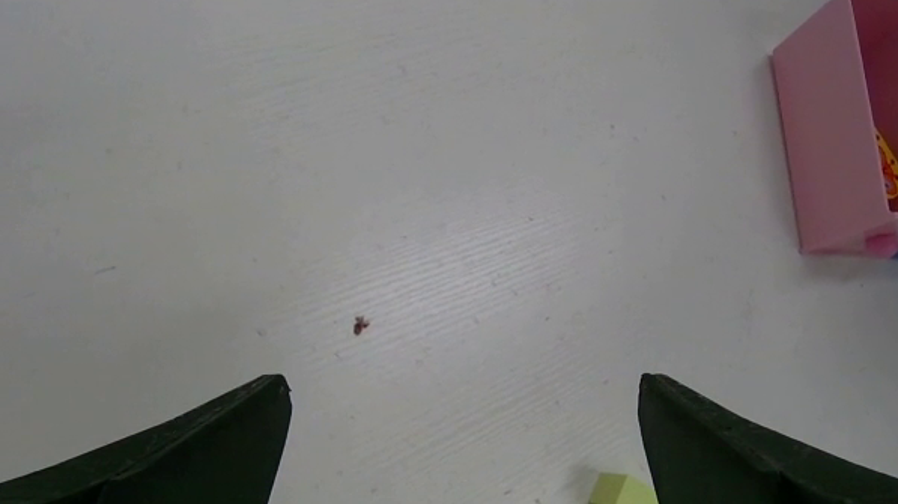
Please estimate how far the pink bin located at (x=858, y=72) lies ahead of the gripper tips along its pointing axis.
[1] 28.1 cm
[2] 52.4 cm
1
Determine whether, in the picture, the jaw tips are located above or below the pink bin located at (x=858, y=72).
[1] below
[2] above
1
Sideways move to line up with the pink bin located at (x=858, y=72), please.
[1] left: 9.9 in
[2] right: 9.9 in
2
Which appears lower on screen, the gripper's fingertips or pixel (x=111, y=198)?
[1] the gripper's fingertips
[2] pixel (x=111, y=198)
1
